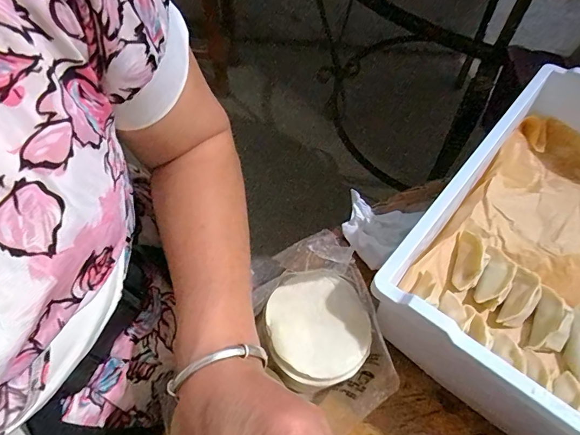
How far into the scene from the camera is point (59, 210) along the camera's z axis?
0.603 ft

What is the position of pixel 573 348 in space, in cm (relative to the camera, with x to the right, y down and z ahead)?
(25.8, 11.9, 34.5)

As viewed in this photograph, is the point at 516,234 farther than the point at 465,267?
Yes

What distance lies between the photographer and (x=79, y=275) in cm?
20.9

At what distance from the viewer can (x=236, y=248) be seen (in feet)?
0.966

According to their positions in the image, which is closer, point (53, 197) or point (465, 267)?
point (53, 197)

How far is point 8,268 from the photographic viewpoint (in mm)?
175

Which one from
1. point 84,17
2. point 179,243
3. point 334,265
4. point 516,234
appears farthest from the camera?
point 516,234

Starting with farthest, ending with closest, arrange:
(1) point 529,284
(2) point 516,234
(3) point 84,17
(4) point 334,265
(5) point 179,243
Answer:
1. (2) point 516,234
2. (1) point 529,284
3. (4) point 334,265
4. (5) point 179,243
5. (3) point 84,17

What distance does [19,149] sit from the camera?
0.166 meters

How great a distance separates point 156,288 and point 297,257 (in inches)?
4.60

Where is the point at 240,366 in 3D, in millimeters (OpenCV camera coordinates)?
(-29, 87, 233)

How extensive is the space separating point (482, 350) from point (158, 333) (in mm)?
238

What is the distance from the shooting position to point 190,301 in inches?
10.25

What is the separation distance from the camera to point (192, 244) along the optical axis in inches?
10.93

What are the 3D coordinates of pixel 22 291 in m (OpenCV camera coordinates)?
(-0.117, 0.033, 0.181)

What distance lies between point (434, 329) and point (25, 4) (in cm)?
27.8

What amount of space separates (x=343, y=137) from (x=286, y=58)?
347mm

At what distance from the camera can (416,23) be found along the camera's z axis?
1.937ft

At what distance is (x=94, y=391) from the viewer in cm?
28.6

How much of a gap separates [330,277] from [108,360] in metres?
0.180

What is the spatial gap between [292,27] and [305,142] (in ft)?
1.175

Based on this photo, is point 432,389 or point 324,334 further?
point 432,389
